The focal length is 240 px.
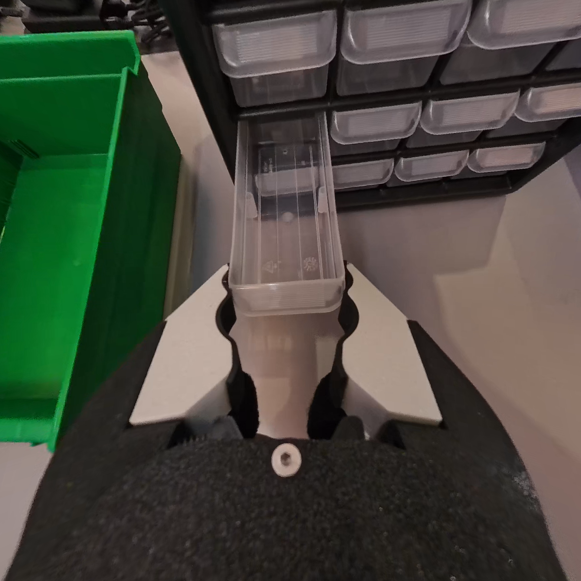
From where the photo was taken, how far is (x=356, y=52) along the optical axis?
0.12m

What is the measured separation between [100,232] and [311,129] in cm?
14.7

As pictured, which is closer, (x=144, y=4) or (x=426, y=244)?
(x=426, y=244)

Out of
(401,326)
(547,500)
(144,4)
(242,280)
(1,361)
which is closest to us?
(401,326)

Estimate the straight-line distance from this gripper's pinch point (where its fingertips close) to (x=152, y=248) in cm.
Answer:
13.6

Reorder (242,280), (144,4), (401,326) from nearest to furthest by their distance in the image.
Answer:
(401,326), (242,280), (144,4)

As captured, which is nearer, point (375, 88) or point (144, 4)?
point (375, 88)

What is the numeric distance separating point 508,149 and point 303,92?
0.573 feet

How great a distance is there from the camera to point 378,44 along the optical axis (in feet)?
0.37

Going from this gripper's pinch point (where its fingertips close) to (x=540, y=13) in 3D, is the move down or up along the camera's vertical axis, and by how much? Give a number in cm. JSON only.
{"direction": "up", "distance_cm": 10.8}

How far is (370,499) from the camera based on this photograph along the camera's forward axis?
0.04 m

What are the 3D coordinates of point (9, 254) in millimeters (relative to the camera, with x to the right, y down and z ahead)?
(-293, -37, 254)

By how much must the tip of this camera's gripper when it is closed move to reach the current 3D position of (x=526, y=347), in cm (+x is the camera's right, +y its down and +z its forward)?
(20.8, 6.4, 6.2)

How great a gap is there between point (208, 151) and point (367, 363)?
0.30m

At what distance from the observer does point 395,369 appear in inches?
2.90

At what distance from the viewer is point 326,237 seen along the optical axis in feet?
0.45

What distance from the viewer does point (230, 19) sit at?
0.10 meters

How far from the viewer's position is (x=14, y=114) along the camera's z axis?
235mm

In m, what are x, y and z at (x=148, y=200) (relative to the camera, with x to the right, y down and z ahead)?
(-0.119, -0.076, 0.205)

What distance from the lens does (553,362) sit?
0.690ft

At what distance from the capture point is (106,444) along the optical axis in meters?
0.06

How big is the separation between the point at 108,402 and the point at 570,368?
0.32m

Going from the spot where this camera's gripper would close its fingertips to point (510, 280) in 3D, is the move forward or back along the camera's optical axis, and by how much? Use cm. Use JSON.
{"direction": "forward", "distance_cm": 7.6}

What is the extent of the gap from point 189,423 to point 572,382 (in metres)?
0.30

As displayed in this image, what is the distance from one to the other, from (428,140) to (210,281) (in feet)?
0.63

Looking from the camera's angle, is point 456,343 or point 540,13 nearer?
point 540,13

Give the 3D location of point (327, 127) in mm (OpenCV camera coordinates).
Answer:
(25, -109, 163)
